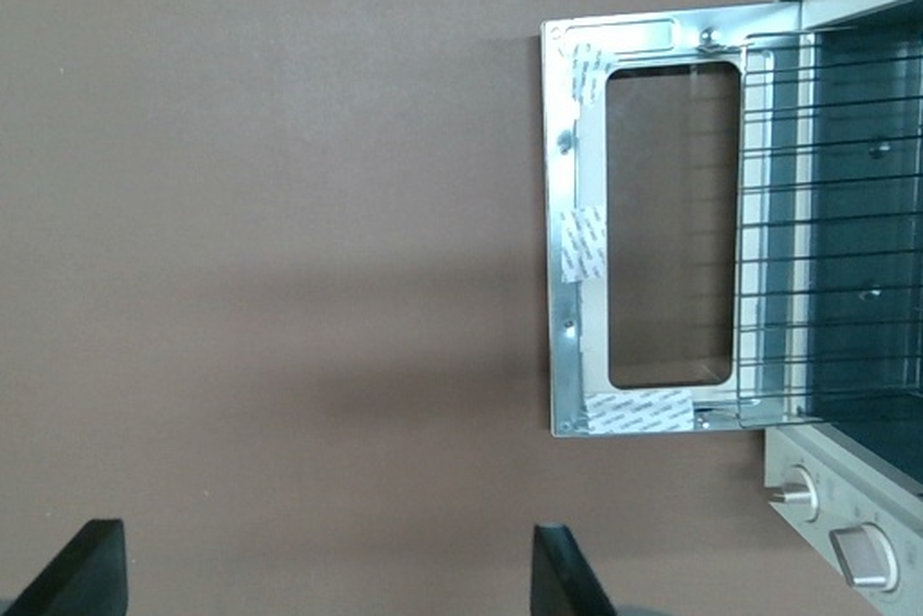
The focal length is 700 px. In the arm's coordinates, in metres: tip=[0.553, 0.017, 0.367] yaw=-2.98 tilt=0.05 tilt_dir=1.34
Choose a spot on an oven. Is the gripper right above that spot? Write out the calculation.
Oven: at (752, 158)
Going straight down, the gripper lands at: (384, 271)
Offset right in the picture ≈ 0.248 m
Offset up in the picture ≈ 0.080 m
Picture right, in the arm's axes = (cos(yaw), sin(yaw)) = (cos(-2.98), sin(-2.98)) = (-0.987, -0.161)
Picture up, in the arm's axes = (-sin(yaw), cos(yaw)) = (0.161, -0.987)
Move = offset right * picture right + offset up * picture up = 0.248 * (-0.987, -0.161) + 0.080 * (0.161, -0.987) = (-0.232, -0.119) m
New position = tip + move = (0.553, 0.017) + (-0.232, -0.119) = (0.321, -0.102) m
Length of the move = sqrt((-0.232)^2 + (-0.119)^2) = 0.261 m
Lined up (within 0.02 m)? 0.261 >= 0.02, so no
